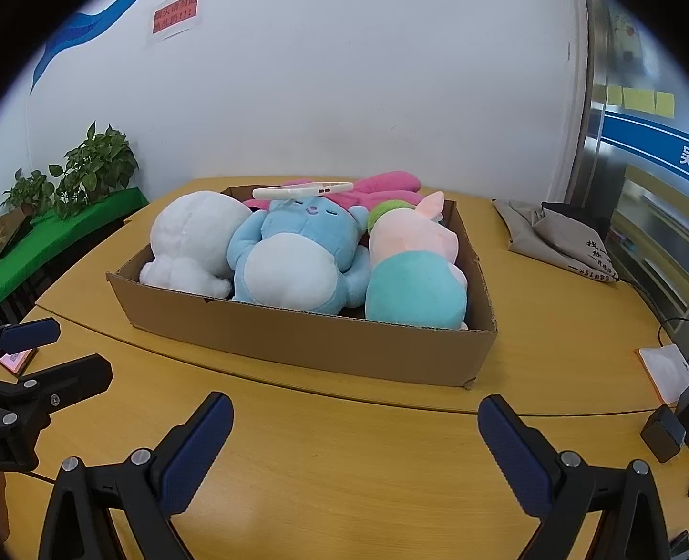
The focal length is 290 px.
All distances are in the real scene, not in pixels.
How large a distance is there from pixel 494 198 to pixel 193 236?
89.9 cm

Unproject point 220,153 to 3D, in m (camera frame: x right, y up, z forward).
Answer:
(-0.455, 0.473, 0.945)

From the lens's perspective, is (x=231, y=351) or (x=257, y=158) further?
(x=257, y=158)

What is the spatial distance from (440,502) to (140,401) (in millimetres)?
307

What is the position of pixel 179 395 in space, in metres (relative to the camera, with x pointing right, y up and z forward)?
(-0.173, -0.115, 0.253)

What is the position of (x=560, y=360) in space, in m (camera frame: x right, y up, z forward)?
(0.284, -0.099, 0.297)

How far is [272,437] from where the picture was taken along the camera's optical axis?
0.740 ft

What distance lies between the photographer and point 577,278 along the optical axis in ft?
1.566

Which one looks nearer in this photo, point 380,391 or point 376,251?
point 380,391

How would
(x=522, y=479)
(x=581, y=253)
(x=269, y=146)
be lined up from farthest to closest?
1. (x=269, y=146)
2. (x=581, y=253)
3. (x=522, y=479)

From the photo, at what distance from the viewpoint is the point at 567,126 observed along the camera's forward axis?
655mm

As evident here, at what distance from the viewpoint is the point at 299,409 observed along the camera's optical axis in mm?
251

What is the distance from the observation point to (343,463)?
0.683 ft

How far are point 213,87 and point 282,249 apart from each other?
922 mm

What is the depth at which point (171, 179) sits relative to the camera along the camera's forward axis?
1.025m

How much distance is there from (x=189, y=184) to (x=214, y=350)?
88.4 cm

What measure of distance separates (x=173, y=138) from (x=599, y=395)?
139.9 centimetres

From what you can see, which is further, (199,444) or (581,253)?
(581,253)

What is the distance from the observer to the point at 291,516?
0.546ft

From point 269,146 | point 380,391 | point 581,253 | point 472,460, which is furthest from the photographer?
point 269,146

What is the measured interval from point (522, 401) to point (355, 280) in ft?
0.762

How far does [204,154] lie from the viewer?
95.2 cm

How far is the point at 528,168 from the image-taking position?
77.9 centimetres
